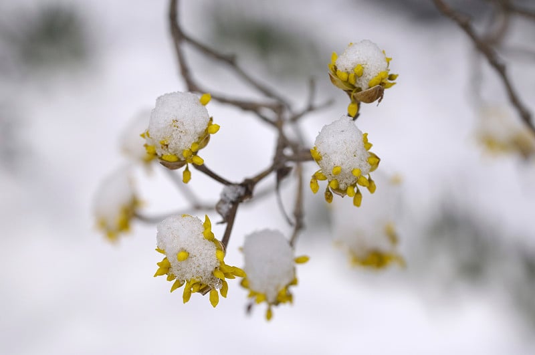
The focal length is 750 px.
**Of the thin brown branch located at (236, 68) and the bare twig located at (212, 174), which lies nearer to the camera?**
The nearer to the camera, of the thin brown branch located at (236, 68) and the bare twig located at (212, 174), is the bare twig.

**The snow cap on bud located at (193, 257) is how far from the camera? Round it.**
Relative to the camera, the snow cap on bud located at (193, 257) sits at a depth of 13 centimeters.

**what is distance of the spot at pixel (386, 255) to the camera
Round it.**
Looking through the camera, the spot at pixel (386, 255) is about 18 centimeters away.

